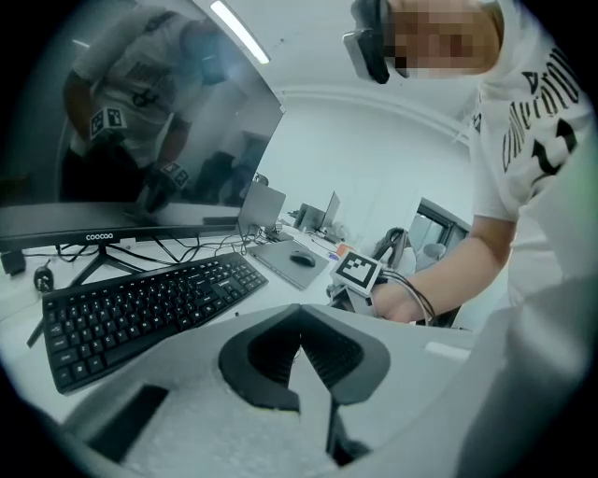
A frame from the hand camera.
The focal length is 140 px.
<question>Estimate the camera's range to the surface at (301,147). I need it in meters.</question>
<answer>2.258 meters</answer>
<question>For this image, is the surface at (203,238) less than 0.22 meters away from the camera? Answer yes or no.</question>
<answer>no</answer>
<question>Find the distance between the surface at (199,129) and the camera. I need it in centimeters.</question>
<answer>17.8 centimeters</answer>
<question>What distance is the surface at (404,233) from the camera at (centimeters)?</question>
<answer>107.9 centimeters</answer>
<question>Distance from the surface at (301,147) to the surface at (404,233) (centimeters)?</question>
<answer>214.3 centimeters</answer>
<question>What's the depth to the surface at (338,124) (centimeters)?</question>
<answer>196.9 centimeters</answer>
